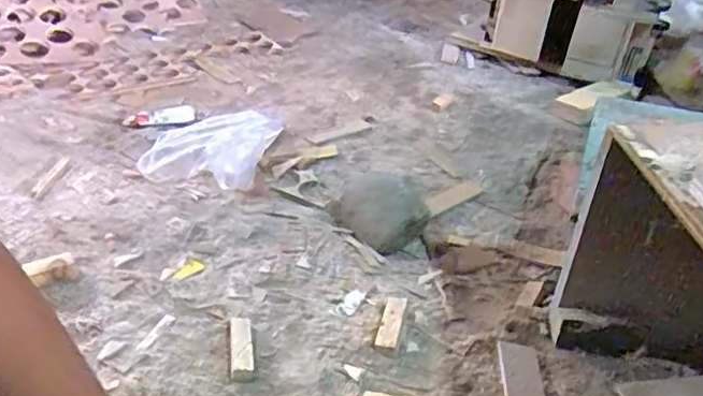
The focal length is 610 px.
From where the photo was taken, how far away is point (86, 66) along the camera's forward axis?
121.0cm

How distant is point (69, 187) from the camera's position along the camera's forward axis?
2.800ft

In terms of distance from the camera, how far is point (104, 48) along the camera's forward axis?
4.243 feet

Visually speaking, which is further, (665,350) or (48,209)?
(48,209)

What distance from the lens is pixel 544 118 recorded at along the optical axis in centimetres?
109.1

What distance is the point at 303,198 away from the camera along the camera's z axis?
2.995 feet

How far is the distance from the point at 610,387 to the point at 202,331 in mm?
425

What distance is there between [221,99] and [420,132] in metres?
0.384

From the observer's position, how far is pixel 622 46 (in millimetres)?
1303

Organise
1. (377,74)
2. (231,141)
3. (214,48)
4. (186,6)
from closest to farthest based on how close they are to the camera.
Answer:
(231,141) → (377,74) → (214,48) → (186,6)

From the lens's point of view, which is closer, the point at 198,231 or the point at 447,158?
the point at 198,231

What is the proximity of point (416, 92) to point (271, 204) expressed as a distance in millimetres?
454

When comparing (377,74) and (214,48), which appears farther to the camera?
(214,48)

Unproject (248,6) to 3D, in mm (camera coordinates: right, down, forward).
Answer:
(-268, -498, 1607)

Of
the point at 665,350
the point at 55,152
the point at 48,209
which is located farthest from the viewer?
the point at 55,152

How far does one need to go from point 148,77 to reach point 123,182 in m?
0.410

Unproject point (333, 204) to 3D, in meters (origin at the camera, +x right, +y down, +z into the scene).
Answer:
(-0.026, 0.009, 0.890)

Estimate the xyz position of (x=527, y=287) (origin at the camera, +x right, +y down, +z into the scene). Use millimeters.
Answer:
(219, 111, 765)

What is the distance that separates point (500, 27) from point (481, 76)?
0.345ft

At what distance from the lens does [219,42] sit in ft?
4.601

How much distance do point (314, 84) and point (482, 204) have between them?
0.432 m

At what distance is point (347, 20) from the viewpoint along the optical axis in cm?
149.6

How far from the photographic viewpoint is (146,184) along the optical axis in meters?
0.887
